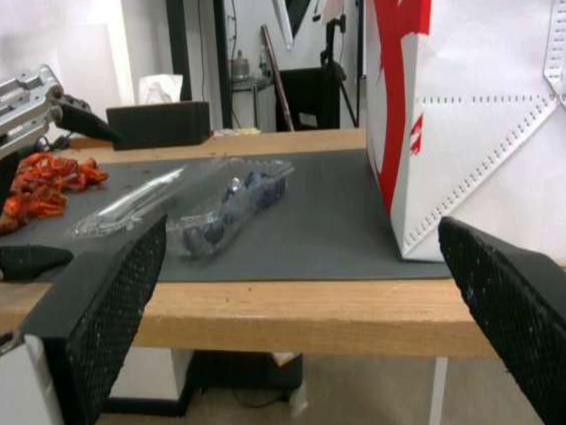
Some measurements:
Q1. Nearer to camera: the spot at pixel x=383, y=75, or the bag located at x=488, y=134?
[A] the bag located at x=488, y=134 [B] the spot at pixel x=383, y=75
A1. A

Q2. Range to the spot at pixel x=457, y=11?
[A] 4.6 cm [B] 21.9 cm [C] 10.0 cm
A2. B

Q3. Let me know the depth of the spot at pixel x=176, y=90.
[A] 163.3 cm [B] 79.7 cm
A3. B

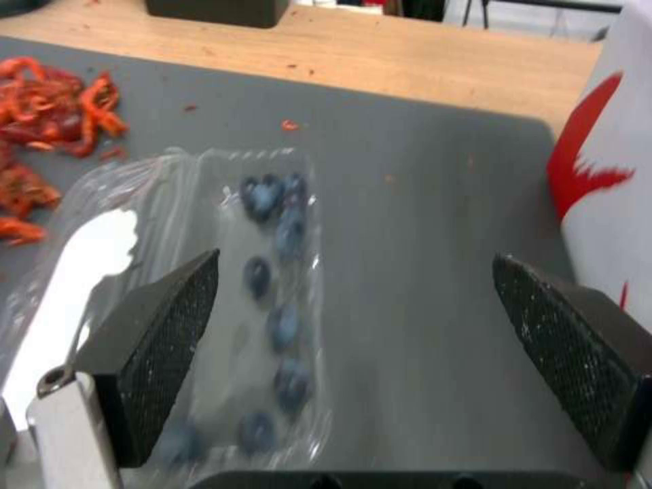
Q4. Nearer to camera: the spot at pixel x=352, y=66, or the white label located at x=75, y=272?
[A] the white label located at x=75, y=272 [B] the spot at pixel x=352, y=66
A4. A

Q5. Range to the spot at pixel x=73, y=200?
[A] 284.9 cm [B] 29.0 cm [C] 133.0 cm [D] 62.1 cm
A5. B

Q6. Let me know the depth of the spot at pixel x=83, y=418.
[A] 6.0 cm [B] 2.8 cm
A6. A

